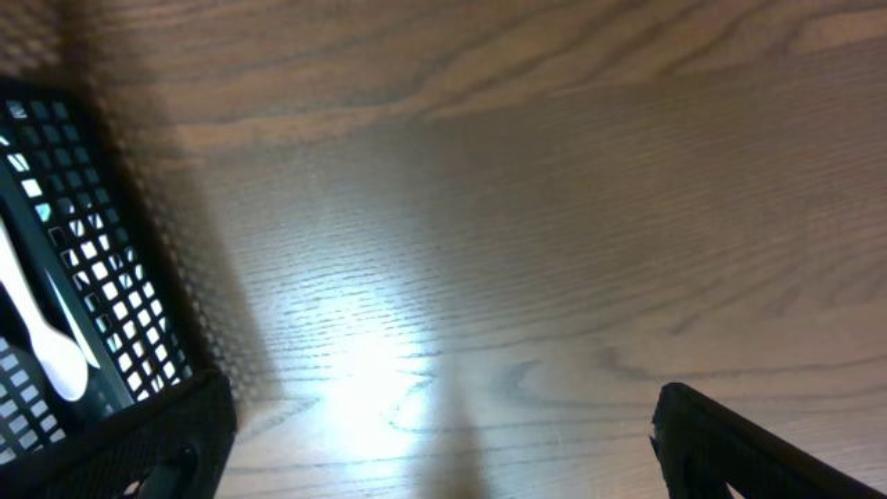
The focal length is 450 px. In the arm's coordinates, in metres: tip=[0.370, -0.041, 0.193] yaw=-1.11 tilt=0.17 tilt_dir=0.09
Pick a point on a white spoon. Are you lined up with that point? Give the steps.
White spoon: pixel (57, 352)
Going straight down, the gripper lands at: (421, 218)
Error right in the image ≈ -0.245 m
Error up in the image ≈ -0.087 m
Image right, in the arm's axes = (cos(yaw), sin(yaw)) = (cos(-1.11), sin(-1.11)) = (0.445, -0.896)
Image up, in the arm's axes = (-sin(yaw), cos(yaw)) = (0.896, 0.445)
Move = error right × image right + error up × image up = -0.245 × (0.445, -0.896) + (-0.087) × (0.896, 0.445) = (-0.187, 0.181) m
New position = tip + move = (0.370, -0.041) + (-0.187, 0.181) = (0.183, 0.140) m
Distance to move = √((-0.187)² + 0.181²) = 0.260 m
Lined up (within 0.02 m)? 0.260 ≥ 0.02, so no
